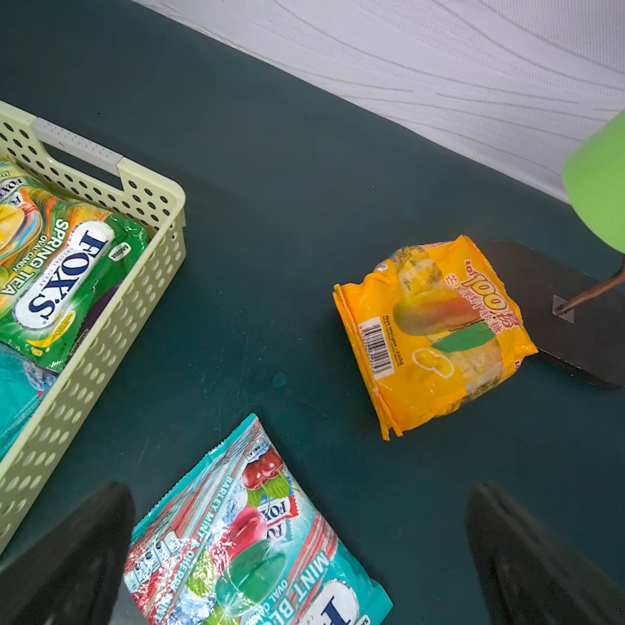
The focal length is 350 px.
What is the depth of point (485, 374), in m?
0.311
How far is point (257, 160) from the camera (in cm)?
43.9
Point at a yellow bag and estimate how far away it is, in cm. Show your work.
Pixel: (440, 341)
Edges: (396, 252), (464, 402)
Size in pixels = sqrt((464 - 396)^2 + (402 - 252)^2) = 165 px
Physical size ≈ 14.7 cm
Distance = focal length * physical size / size in pixels = 350 * 14.7 / 165 = 31.2 cm
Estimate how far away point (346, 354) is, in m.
0.355
